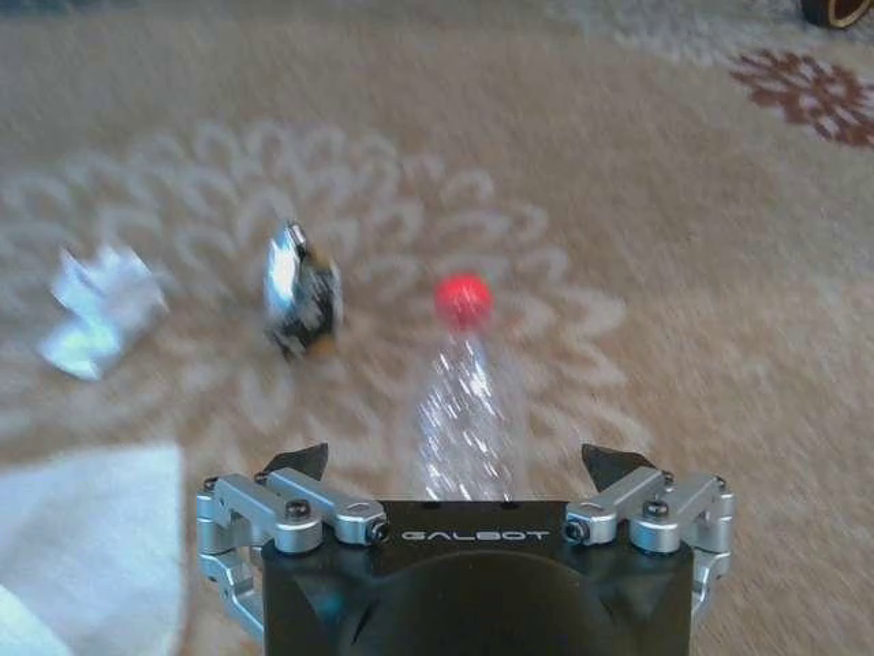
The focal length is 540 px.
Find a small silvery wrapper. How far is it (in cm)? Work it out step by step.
Pixel: (302, 279)
Endpoints: (263, 292), (341, 286)
Apparent size = √((341 − 263)² + (292 − 286)²) = 78 px
Physical size ≈ 4.2 cm
Depth = focal length × physical size ÷ apparent size = 540 × 4.2 ÷ 78 = 29.1 cm
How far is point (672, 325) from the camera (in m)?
0.360
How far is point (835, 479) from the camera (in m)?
0.302
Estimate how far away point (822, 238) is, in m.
0.443
